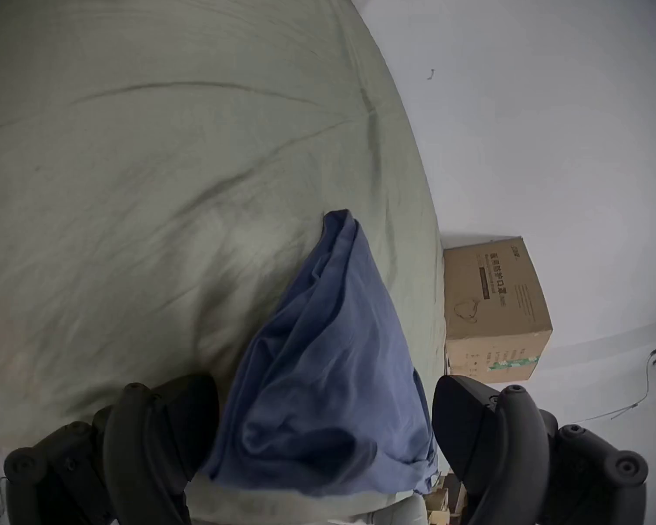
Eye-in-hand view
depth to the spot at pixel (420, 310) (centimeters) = 45
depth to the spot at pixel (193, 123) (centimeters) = 8
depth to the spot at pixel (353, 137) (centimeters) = 24
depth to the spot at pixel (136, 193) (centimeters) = 6
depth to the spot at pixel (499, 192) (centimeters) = 101
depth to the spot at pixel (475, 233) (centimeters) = 121
